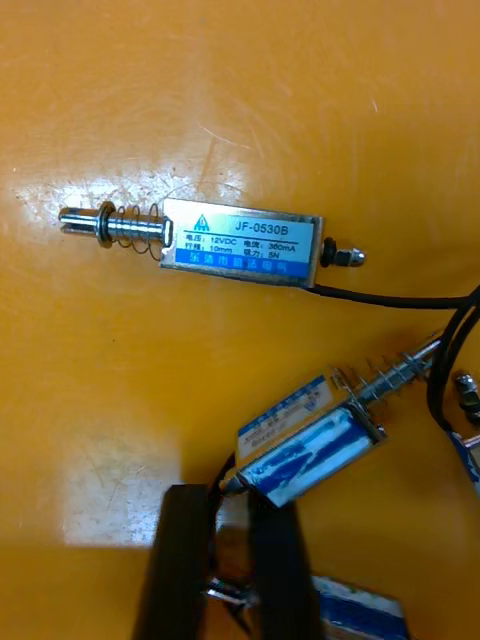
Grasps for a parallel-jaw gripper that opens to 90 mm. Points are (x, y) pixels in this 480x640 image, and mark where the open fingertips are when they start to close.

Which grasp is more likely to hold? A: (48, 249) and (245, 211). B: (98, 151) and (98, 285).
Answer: B

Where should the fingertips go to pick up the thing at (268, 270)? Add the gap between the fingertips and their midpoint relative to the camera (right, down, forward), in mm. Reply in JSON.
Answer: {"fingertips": [[184, 314], [201, 144]], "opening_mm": 37, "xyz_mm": [-8, -17, 86]}

